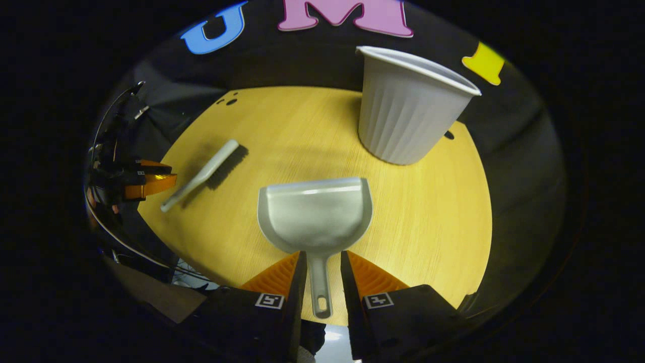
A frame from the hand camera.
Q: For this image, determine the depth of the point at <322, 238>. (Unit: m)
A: Maybe 0.267 metres.
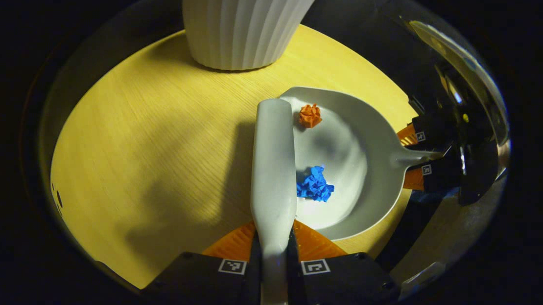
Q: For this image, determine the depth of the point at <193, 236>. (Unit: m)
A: Maybe 0.142 metres.
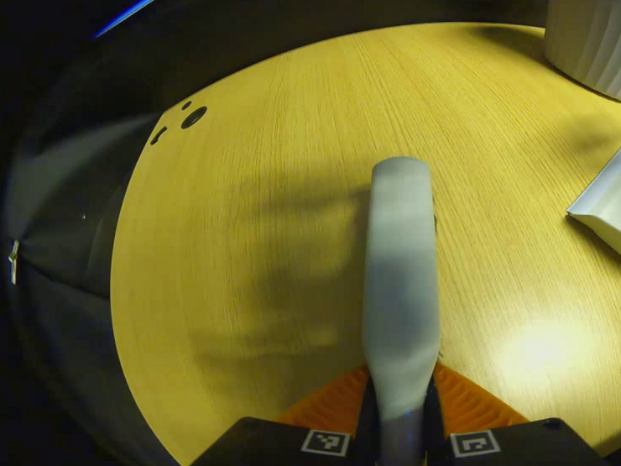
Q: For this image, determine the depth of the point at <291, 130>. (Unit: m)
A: Maybe 0.280 metres.
